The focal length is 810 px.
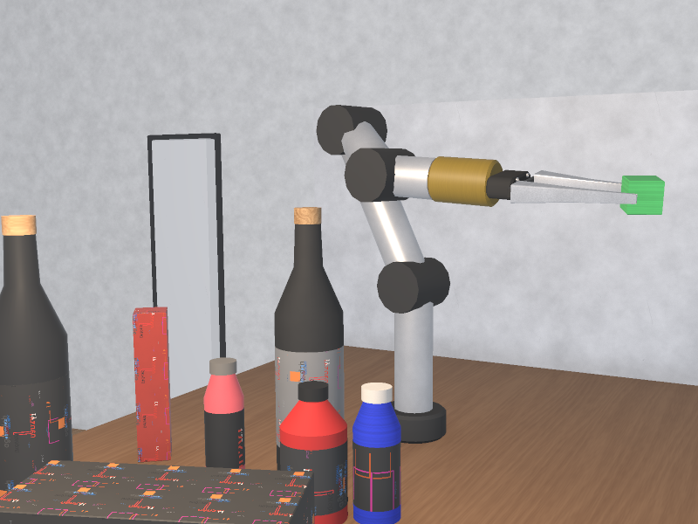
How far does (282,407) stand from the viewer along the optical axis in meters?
0.875

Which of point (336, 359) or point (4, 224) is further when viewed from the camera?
point (336, 359)

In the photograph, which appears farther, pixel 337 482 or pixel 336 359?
pixel 336 359

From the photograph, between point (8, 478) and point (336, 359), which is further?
point (336, 359)

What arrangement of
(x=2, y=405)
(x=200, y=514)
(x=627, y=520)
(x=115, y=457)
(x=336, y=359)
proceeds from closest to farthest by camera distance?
1. (x=200, y=514)
2. (x=2, y=405)
3. (x=627, y=520)
4. (x=336, y=359)
5. (x=115, y=457)

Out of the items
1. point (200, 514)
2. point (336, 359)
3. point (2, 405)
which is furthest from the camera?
point (336, 359)

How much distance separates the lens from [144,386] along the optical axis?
0.944 meters

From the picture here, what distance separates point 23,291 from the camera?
743 mm

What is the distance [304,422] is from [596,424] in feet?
1.627

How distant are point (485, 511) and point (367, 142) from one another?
1.483 feet

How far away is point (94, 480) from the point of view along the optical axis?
66.1 cm

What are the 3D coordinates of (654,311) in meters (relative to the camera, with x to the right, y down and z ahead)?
(0.489, 0.079, 1.293)

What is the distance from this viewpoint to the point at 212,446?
2.902 feet

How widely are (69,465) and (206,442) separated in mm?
213

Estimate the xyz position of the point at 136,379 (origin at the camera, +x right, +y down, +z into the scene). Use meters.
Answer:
(-0.248, 0.137, 0.942)

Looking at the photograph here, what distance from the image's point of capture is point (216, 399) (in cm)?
87.7

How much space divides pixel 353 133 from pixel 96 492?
0.556m

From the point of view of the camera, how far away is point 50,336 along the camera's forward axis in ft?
2.446

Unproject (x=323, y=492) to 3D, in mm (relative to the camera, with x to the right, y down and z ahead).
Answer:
(-24, 219, 768)

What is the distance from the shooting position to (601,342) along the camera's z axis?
1338 mm

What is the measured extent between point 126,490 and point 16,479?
16.4 cm

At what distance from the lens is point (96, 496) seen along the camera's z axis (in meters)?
0.630

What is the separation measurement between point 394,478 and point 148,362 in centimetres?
33.4
